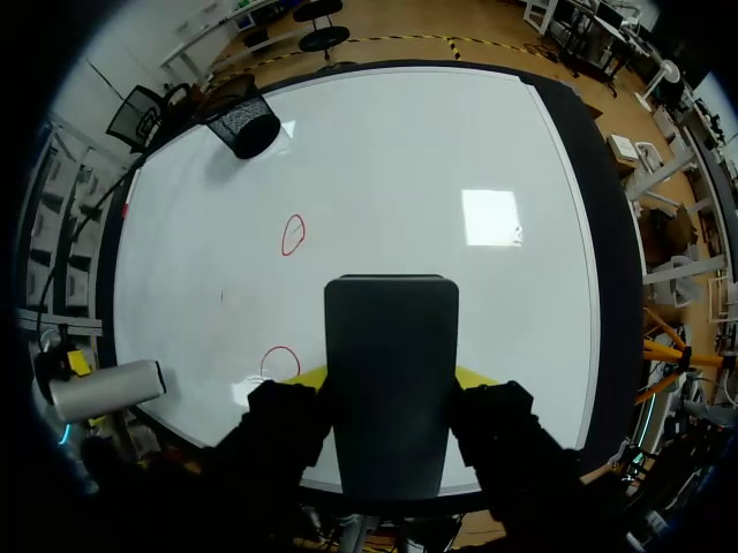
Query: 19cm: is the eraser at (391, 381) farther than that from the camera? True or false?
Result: False.
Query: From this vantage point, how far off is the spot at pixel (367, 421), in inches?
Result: 3in.
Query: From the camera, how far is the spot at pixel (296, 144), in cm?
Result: 27cm.
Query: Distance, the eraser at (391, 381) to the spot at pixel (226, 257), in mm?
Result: 270mm.
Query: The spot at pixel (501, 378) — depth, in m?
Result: 0.21m.
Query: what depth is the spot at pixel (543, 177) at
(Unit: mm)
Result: 232mm.
